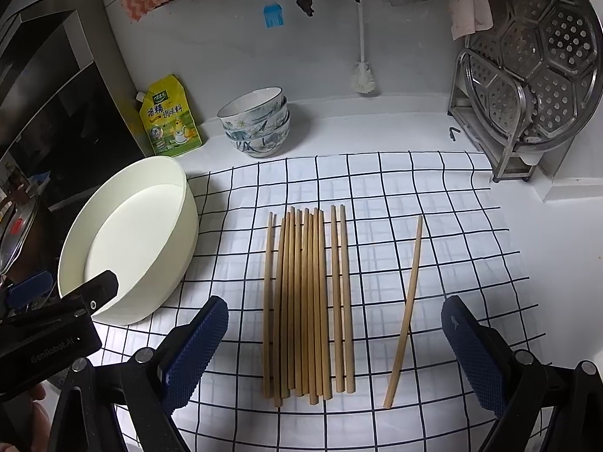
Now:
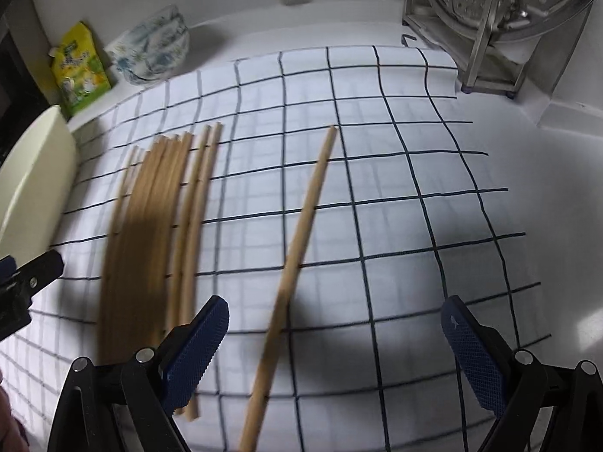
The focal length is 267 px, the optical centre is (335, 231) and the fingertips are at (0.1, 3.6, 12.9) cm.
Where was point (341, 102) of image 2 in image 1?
[420, 196]
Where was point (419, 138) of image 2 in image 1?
[469, 222]
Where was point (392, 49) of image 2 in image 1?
[451, 155]
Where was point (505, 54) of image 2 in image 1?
[523, 159]
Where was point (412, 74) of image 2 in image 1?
[463, 175]
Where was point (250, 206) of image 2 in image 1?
[379, 266]
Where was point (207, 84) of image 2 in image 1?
[322, 169]
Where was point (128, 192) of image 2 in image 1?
[275, 248]
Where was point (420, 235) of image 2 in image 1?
[473, 282]
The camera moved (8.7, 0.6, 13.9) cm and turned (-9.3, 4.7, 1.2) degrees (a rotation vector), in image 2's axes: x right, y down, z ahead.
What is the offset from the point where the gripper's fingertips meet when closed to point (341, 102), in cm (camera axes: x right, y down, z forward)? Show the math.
In image 1: (420, 196)
Lens distortion: too large to triangulate
Estimated depth ~ 22.8 cm
Right of the camera ~ 0.5 cm
Down from the camera ~ -12.0 cm
From the fingertips = (right, down, depth) - fingertips = (0.5, -12.0, 22.8) - (0.1, 3.6, 12.9) = (0.4, -15.6, 9.9) cm
Between the fingers? no
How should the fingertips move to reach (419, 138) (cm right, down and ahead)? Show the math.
In image 1: (469, 222)
Lens distortion: too large to triangulate
Estimated depth ~ 20.4 cm
Right of the camera ~ 7.0 cm
Down from the camera ~ -7.7 cm
From the fingertips = (right, down, depth) - fingertips = (7.0, -7.7, 20.4) - (0.1, 3.6, 12.9) = (6.9, -11.3, 7.5) cm
Between the fingers? no
